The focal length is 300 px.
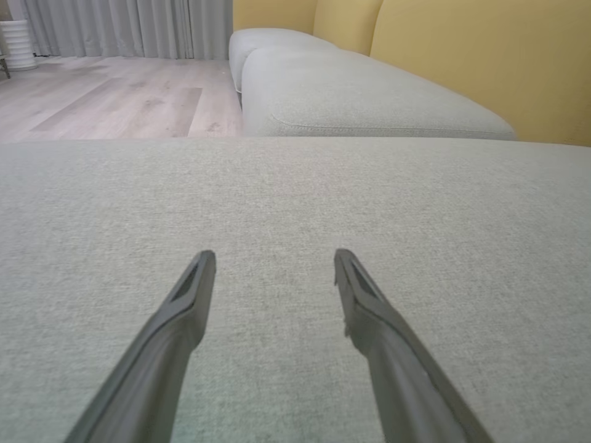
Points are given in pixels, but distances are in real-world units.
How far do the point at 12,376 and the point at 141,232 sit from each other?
0.334 ft

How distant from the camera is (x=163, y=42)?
9.818 ft

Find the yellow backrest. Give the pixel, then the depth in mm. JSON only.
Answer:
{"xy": [494, 61], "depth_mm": 803}

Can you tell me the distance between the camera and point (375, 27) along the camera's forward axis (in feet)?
4.739

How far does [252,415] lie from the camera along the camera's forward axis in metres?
0.118

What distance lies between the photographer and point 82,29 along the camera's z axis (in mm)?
2789

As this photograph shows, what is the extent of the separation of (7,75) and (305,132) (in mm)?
2830

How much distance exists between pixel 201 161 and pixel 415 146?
25.2cm

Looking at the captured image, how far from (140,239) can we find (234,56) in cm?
196.8

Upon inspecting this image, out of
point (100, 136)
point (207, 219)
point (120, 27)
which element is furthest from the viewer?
point (120, 27)

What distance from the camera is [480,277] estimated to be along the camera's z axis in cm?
18.8

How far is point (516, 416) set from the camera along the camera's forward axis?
0.423ft

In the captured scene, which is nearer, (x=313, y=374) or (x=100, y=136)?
(x=313, y=374)

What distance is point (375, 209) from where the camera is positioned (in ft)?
0.777

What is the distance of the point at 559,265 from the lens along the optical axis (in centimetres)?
20.4

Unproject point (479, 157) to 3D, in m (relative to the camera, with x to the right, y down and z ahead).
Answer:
(0.207, -0.072, 0.354)

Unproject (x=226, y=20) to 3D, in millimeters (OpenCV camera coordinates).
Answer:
(-689, -2003, 2994)

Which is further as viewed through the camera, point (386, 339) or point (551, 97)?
point (551, 97)
